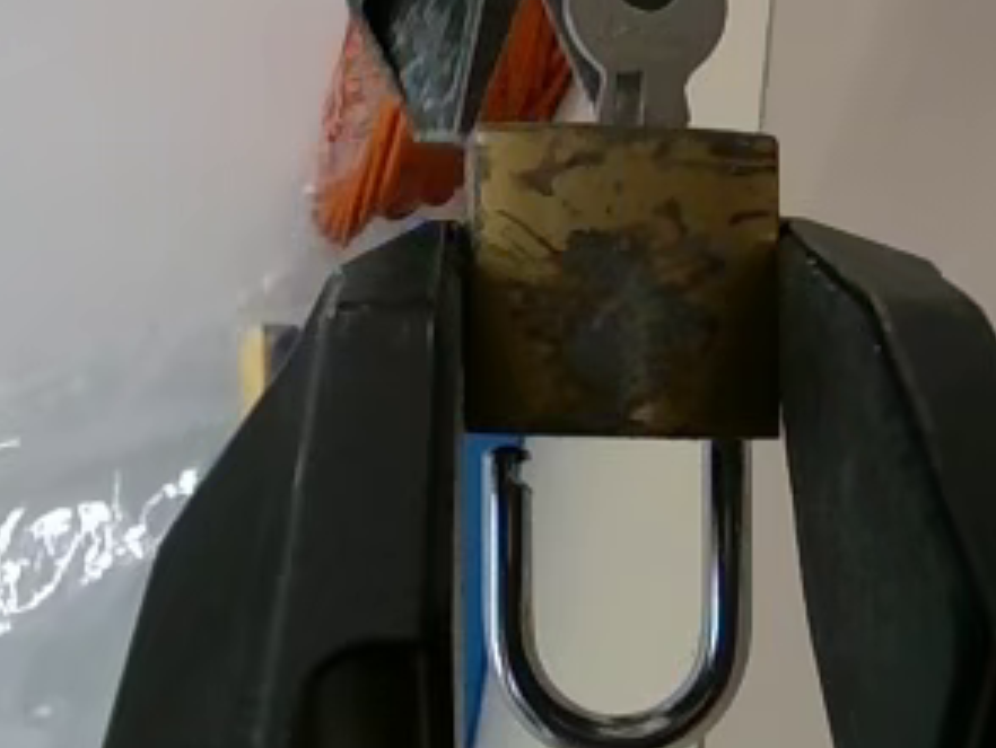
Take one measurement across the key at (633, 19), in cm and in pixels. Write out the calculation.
Real size ~ 1.3 cm
Edge pixels: (559, 1), (716, 40)
Size in pixels = sqrt((716 - 559)**2 + (40 - 1)**2) = 162 px
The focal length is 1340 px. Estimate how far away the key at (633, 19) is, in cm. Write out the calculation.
Distance from the camera = focal length * real size / size in pixels = 1340 * 1.3 / 162 = 10.8 cm
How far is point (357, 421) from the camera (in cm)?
7.0
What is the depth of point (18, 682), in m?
0.504
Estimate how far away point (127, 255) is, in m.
0.676
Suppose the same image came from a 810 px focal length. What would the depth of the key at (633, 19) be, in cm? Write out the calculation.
Distance from the camera = focal length * real size / size in pixels = 810 * 1.3 / 162 = 6.5 cm
